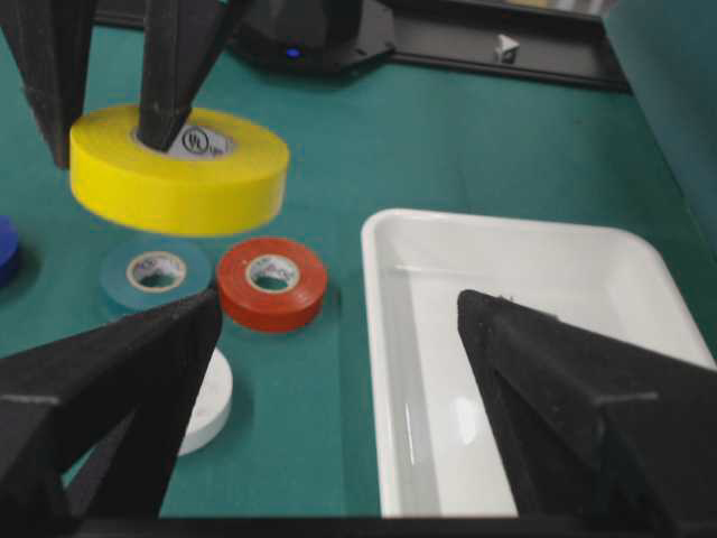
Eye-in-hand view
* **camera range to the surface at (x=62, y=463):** 9 cm.
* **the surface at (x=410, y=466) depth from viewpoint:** 41 cm.
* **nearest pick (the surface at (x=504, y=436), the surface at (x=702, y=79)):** The surface at (x=504, y=436).
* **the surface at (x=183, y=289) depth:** 46 cm.
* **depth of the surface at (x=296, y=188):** 57 cm.
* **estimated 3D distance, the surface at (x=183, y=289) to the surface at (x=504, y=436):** 36 cm.
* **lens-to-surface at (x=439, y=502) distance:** 40 cm.
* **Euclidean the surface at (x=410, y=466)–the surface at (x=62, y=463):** 34 cm.
